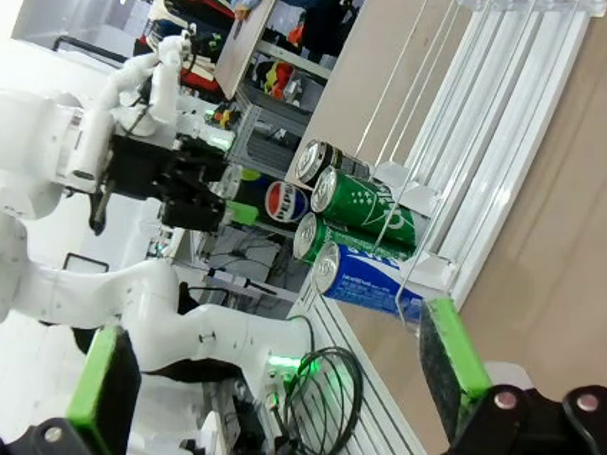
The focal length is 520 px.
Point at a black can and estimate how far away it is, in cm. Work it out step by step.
Location: (318, 155)
Endpoints: (297, 163), (365, 163)
Apparent size = 365 - 297 = 68 px
Physical size ≈ 8.2 cm
Distance = focal length × physical size / apparent size = 520 × 8.2 / 68 = 62.7 cm
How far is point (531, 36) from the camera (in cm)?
52.3
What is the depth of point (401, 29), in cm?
86.4
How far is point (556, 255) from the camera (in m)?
0.41
